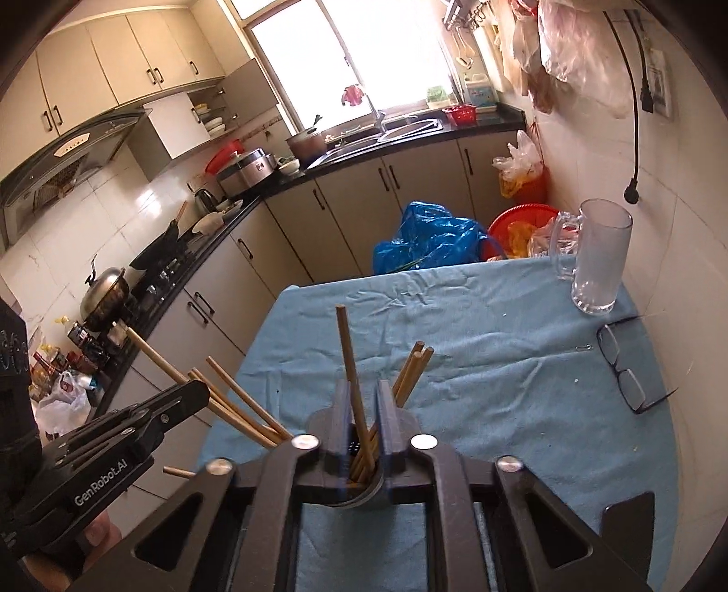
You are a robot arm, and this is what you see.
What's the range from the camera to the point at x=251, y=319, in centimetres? 132.2 centimetres
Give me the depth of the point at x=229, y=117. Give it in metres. 1.484 metres
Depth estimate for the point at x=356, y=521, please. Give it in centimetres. 25.3 centimetres
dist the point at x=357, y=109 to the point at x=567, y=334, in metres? 1.835 metres
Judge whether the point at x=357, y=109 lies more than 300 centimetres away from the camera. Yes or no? no
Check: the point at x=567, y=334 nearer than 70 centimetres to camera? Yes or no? yes
